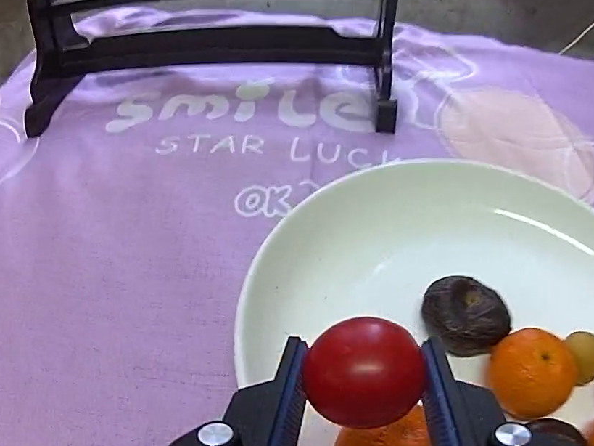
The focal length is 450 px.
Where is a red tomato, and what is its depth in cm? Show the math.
Position in the image: (362, 367)
Edge pixels: (302, 372), (424, 372)
Span in pixels = 424 − 302 = 122 px
Real span ≈ 3.0 cm
Distance = focal length × real span / span in pixels = 450 × 3.0 / 122 = 11.1 cm
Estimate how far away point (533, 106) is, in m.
0.405
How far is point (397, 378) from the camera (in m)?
0.103
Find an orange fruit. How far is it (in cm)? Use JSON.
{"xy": [531, 374], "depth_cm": 18.4}
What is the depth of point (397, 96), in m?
0.414
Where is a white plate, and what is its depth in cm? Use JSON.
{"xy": [366, 243], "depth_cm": 26.1}
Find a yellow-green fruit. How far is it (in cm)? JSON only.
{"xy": [587, 351], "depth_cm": 20.5}
